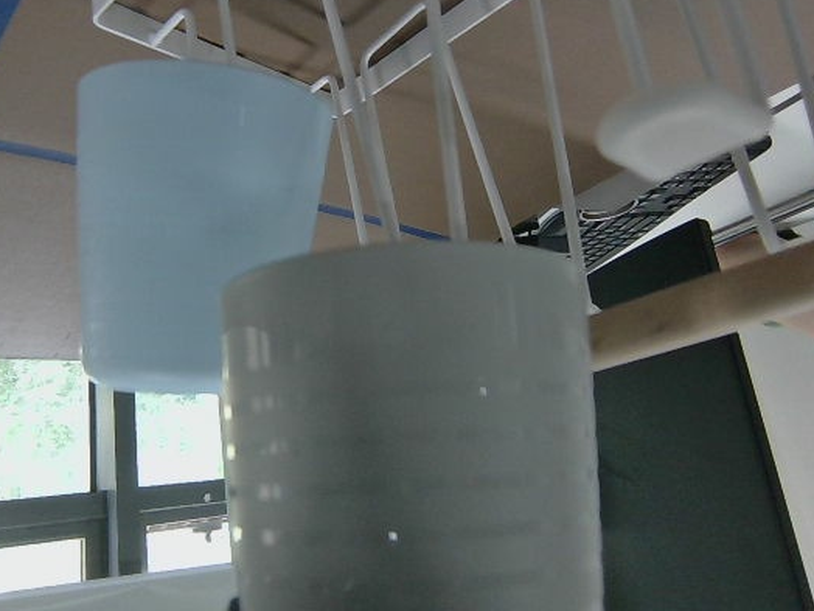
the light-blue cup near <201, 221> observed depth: 18.1 centimetres.
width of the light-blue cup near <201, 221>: 6.4 centimetres.
